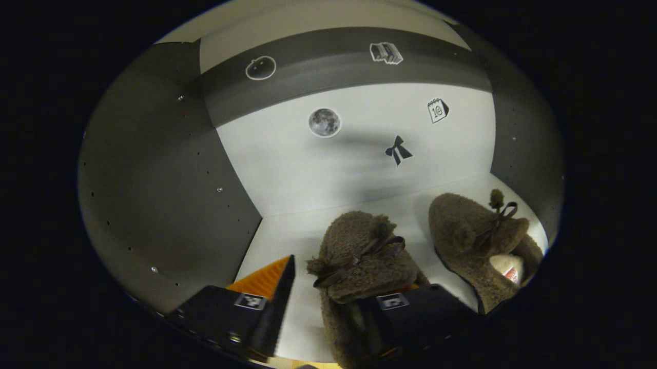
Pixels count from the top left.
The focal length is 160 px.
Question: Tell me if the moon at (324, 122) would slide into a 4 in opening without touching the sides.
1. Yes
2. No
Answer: 1

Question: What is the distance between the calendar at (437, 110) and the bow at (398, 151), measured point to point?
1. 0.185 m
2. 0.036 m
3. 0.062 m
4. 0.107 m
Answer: 4

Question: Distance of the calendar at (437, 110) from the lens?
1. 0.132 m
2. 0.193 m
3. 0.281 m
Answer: 2

